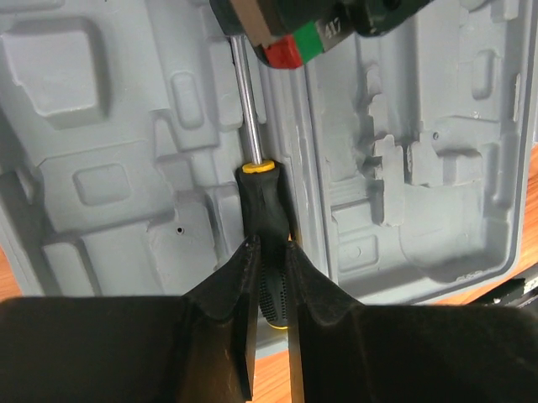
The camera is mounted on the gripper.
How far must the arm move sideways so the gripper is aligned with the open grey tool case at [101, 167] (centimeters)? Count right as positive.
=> -7.2
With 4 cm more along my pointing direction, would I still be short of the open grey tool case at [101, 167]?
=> no
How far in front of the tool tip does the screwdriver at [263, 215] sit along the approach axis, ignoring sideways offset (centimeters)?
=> 0.5
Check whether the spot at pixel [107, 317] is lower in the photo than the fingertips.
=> yes
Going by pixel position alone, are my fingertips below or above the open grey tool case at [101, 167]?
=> below
